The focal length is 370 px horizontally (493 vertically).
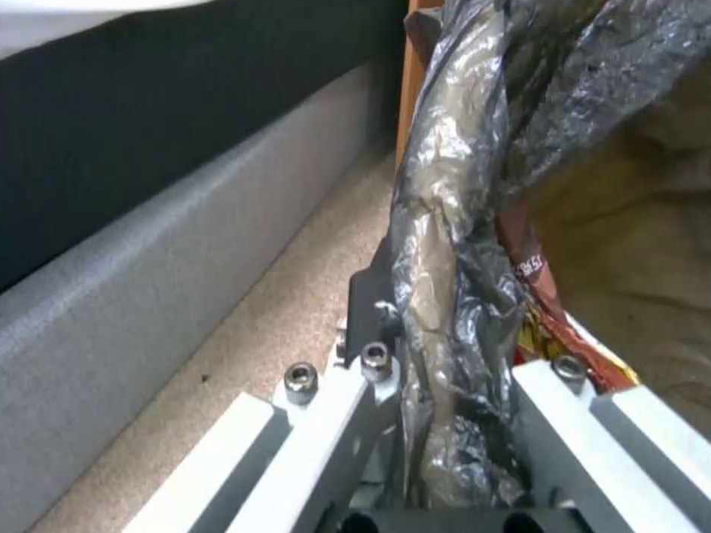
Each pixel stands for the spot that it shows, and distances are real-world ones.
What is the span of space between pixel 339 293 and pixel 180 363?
18.5 cm

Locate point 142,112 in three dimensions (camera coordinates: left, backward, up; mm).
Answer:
(167, -287, 91)

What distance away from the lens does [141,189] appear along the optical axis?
299 millimetres

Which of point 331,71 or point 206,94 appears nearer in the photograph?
point 206,94

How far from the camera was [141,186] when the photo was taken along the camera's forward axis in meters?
0.30

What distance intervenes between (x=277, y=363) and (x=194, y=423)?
9.0 cm

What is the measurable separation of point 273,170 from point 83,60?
0.19 m

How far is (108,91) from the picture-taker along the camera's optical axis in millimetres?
264

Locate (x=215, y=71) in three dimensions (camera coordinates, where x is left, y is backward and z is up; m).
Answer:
(0.125, -0.325, 0.130)

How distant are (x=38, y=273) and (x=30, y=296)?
0.045ft

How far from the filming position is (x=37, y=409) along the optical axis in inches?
10.60

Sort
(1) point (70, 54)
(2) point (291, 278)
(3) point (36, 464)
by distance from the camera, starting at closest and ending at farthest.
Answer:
(1) point (70, 54) < (3) point (36, 464) < (2) point (291, 278)

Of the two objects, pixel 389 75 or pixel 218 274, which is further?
pixel 389 75

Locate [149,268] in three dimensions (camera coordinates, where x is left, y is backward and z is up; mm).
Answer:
(175, -311, -1)

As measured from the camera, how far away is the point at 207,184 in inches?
13.16

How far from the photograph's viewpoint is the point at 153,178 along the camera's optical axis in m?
0.30

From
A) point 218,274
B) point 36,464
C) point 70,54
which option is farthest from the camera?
point 218,274

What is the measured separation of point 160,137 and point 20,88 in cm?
8.8

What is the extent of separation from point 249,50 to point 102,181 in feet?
0.51

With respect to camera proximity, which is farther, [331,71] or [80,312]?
[331,71]

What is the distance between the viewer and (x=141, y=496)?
32.2cm

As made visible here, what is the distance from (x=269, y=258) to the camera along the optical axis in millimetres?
454

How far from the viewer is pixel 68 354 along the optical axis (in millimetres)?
276
